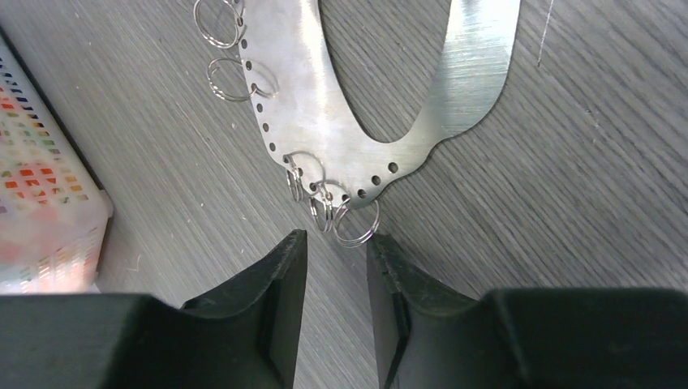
Given 0.03 meters, is pixel (209, 368) nearer the camera than that? Reply YES or NO.
Answer: NO
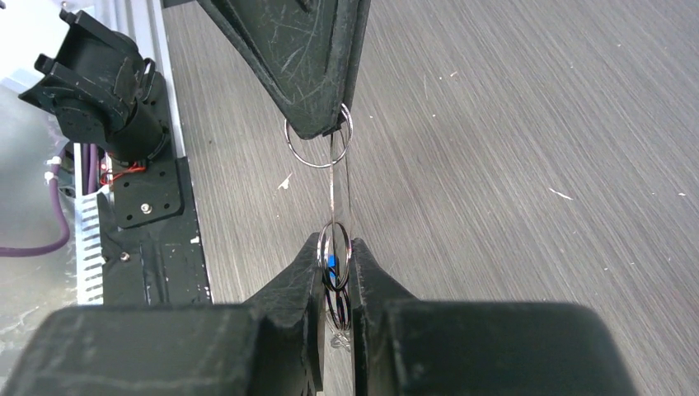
Given 0.14 meters, is pixel (644, 289) nearer the camera than that? Reply YES or NO.
Answer: NO
